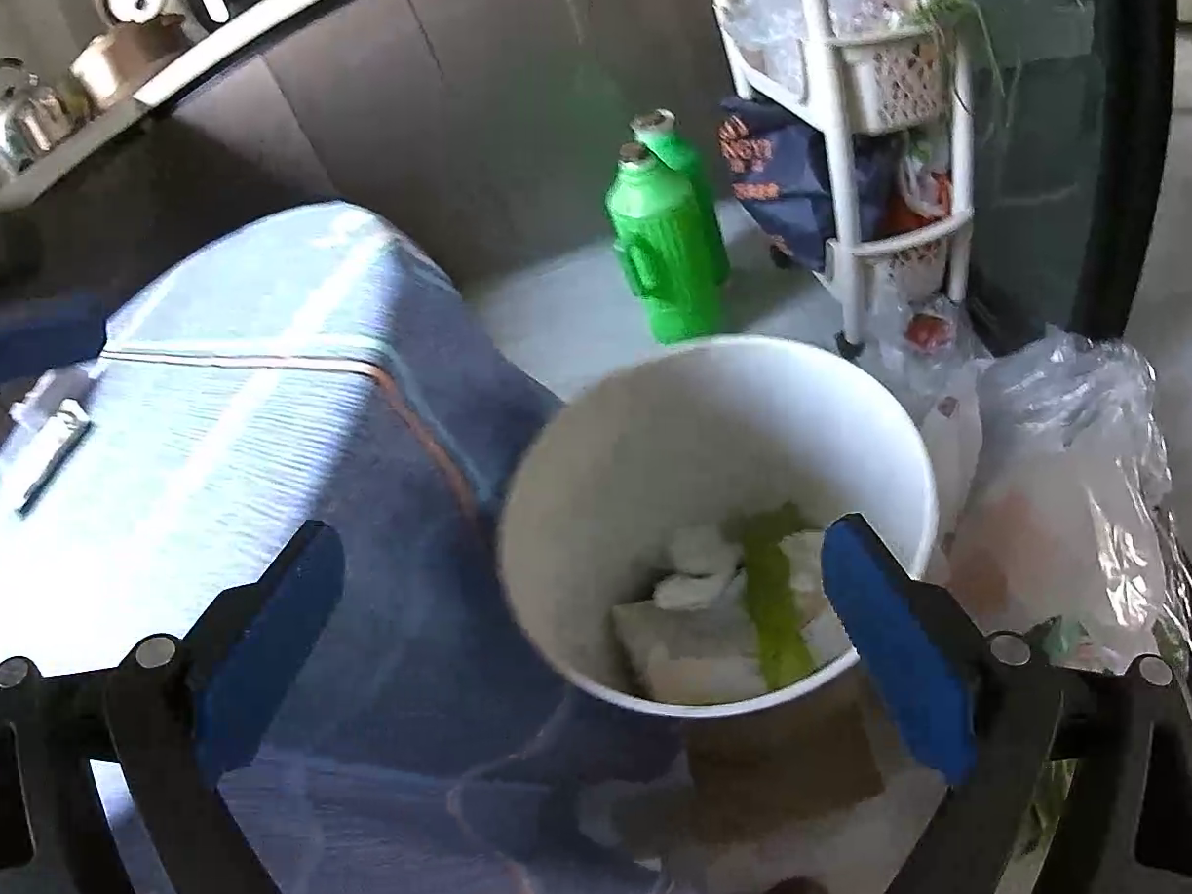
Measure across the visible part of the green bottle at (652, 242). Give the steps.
True size ~ 13.0 cm
Edge pixels: (616, 252), (701, 230)
Size in pixels = sqrt((701 - 616)**2 + (252 - 230)**2) = 88 px
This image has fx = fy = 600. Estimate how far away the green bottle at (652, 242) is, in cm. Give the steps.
Depth = focal length * true size / size in pixels = 600 * 13.0 / 88 = 88.6 cm
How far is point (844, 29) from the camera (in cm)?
54.8
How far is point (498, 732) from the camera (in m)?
0.262
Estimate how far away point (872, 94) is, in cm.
58.3
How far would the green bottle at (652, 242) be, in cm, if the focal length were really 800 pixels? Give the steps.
Depth = focal length * true size / size in pixels = 800 * 13.0 / 88 = 118.2 cm
